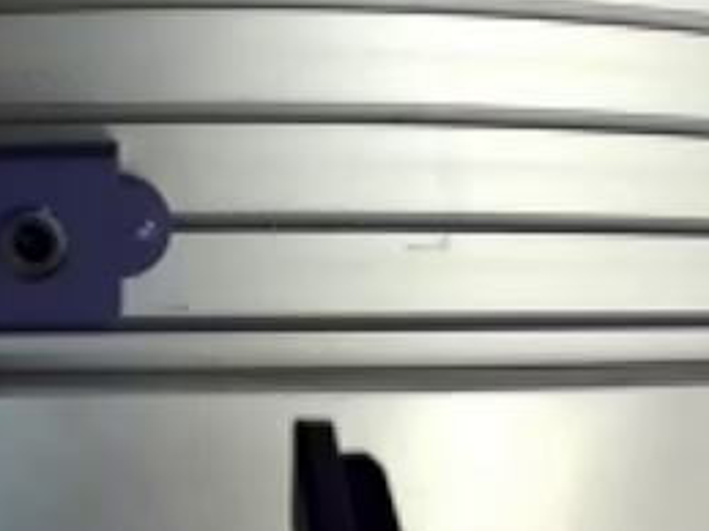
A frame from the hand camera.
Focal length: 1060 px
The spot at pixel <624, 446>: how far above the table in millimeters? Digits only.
0
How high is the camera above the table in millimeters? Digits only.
445
